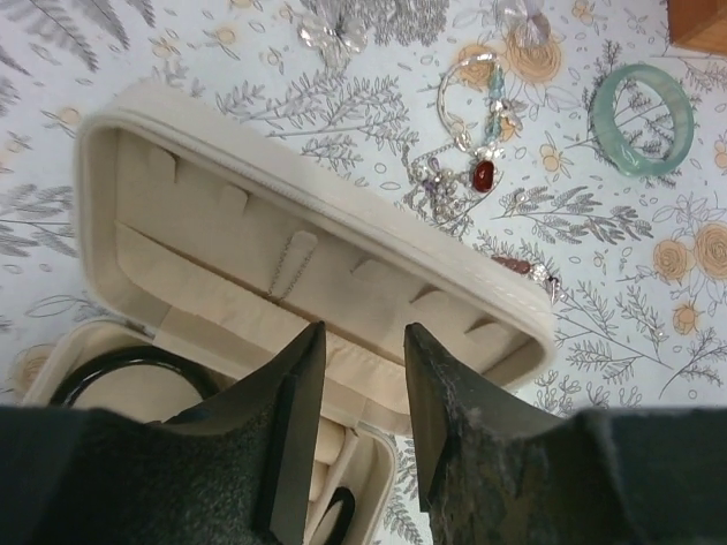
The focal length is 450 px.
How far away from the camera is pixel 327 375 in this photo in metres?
0.204

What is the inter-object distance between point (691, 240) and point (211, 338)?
0.307 m

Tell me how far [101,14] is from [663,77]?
1.097 feet

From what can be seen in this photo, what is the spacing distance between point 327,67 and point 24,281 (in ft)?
0.608

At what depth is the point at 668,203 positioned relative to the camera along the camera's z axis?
11.62 inches

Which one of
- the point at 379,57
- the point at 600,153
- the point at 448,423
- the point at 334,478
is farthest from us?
the point at 600,153

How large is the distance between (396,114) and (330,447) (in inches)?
7.11

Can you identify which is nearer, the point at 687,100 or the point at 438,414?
the point at 438,414

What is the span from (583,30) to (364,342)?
0.856ft

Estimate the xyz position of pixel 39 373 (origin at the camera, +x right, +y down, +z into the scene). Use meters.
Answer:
(-0.137, 0.043, 0.189)

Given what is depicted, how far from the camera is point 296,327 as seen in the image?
7.43 inches

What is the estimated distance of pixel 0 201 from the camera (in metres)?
0.207

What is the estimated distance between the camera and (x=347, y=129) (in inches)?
9.83

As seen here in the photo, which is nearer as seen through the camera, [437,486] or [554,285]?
[437,486]

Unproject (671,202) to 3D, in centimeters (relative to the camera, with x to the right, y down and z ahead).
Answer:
(20.5, -4.7, 29.6)

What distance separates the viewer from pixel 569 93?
0.940 feet

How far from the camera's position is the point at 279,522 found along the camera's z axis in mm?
76

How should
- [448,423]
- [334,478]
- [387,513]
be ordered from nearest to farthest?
[448,423], [334,478], [387,513]

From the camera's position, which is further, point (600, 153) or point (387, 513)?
point (600, 153)

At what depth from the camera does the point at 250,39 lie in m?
0.243

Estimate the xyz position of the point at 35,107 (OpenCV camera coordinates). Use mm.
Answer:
(-157, -79, 215)

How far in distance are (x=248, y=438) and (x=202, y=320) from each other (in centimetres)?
14.8

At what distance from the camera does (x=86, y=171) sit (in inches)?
4.99
